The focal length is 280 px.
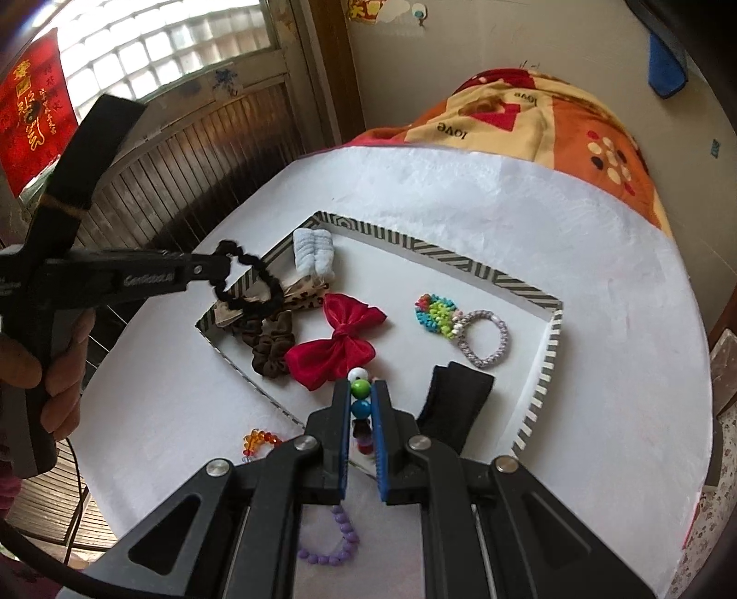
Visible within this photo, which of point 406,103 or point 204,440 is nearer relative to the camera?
point 204,440

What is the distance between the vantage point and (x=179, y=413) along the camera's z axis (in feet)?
0.857

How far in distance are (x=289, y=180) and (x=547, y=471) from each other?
0.597m

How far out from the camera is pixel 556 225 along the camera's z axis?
0.299 m

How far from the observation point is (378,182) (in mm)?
415

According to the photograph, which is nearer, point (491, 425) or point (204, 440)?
point (491, 425)

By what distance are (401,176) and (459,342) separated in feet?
0.936

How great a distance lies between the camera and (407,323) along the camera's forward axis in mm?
286

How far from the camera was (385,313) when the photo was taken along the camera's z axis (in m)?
0.298

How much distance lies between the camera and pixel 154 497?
201 mm

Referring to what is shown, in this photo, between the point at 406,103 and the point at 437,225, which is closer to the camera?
the point at 437,225

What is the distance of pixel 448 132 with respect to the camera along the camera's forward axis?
400mm

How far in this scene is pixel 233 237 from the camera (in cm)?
43.2

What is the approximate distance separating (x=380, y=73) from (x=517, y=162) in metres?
0.543

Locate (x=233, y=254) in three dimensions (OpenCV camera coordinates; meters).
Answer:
(-0.096, -0.048, 0.203)

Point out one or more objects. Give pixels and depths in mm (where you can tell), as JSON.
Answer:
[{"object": "brown scrunchie", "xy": [272, 350], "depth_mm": 262}, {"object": "orange bead bracelet", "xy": [260, 438]}, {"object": "black band", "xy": [456, 401]}, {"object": "multicoloured bead bracelet", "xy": [360, 390]}]

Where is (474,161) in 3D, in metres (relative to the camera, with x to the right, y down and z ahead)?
(0.183, -0.236, 0.361)
